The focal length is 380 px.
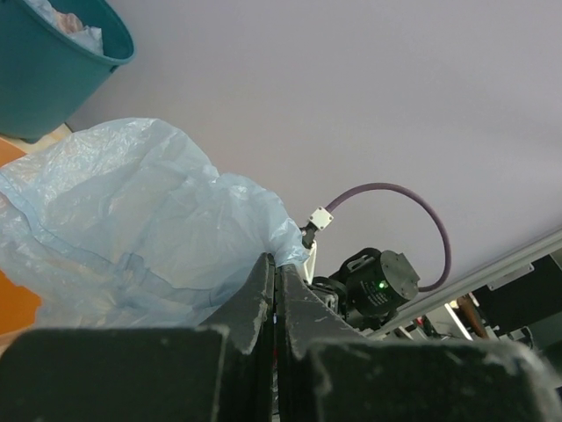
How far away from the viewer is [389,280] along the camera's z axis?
382mm

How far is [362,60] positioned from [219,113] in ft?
1.068

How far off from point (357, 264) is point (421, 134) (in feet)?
1.424

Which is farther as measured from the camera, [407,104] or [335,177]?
[335,177]

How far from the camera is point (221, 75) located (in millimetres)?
819

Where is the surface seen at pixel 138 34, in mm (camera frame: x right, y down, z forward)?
(-315, -387, 824)

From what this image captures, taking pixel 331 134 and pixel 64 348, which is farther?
pixel 331 134

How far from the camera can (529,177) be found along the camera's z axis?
2.520 feet

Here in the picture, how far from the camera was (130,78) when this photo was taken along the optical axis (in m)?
0.862

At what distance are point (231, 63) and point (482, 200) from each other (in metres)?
0.606

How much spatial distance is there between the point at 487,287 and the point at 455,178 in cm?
37.2

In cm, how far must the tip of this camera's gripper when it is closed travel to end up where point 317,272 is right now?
80.3

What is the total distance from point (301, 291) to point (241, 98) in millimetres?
778

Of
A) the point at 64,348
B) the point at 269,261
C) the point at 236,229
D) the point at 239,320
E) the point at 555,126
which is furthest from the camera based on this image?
the point at 555,126

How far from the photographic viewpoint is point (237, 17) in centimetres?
77.1

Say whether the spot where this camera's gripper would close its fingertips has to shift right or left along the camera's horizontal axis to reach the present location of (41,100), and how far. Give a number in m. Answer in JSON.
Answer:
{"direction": "left", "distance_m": 0.424}

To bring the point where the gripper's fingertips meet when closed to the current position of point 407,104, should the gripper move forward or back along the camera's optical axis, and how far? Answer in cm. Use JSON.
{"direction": "forward", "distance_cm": 61.5}

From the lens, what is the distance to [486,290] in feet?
3.245

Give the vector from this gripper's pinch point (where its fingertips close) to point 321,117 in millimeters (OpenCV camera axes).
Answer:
(88, -218, 658)

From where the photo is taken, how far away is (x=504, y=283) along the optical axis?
3.159 feet

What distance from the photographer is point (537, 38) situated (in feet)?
2.237

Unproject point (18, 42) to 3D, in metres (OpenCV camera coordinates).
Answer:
(-0.410, -0.262, 0.578)

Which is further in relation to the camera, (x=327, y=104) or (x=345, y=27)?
(x=327, y=104)

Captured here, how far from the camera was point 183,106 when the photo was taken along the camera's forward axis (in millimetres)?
860

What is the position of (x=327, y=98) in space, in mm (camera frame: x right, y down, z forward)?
(95, -235, 791)

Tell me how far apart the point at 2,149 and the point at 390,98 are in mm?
657

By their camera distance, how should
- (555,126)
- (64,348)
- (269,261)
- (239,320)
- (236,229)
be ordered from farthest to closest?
(555,126) → (236,229) → (269,261) → (239,320) → (64,348)
